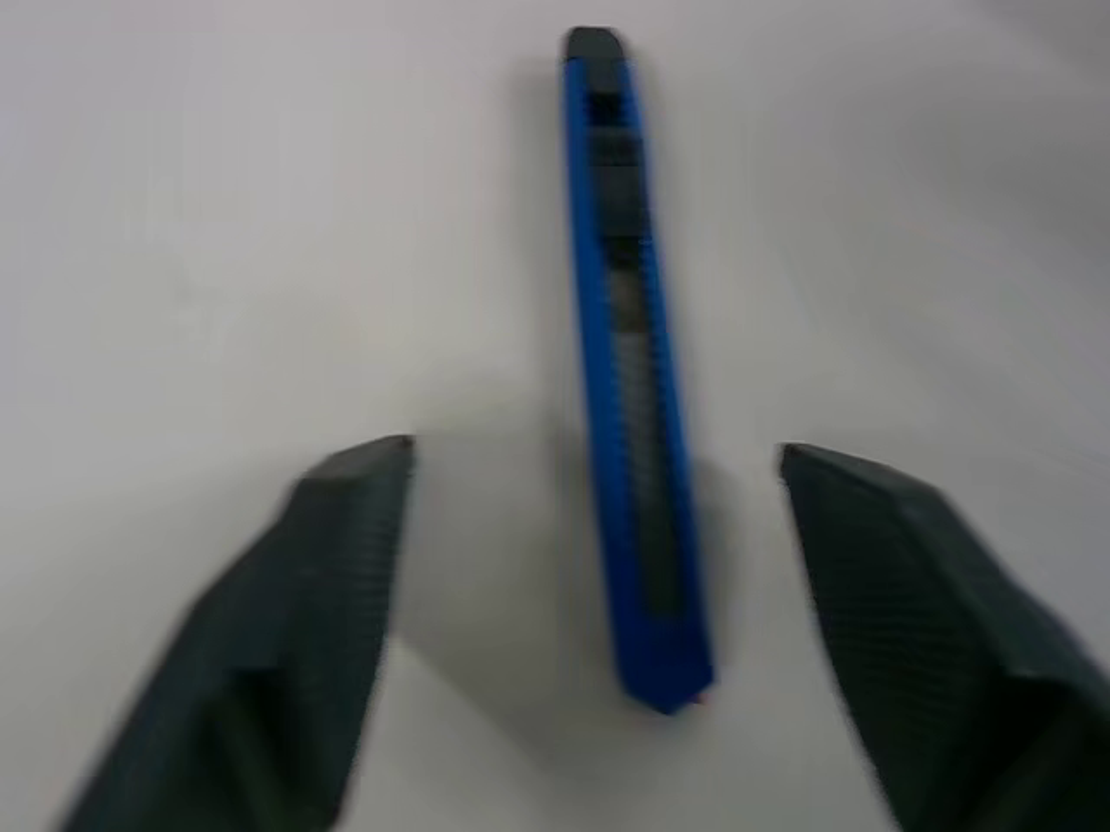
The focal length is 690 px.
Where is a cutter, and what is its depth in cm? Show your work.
Pixel: (626, 375)
Edge pixels: (585, 375), (674, 364)
Apparent size = √((674 − 585)² + (375 − 364)²) = 90 px
Physical size ≈ 1.5 cm
Distance = focal length × physical size ÷ apparent size = 690 × 1.5 ÷ 90 = 11.5 cm
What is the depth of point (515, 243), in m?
0.129
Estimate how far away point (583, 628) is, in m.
0.105
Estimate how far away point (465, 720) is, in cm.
9.9
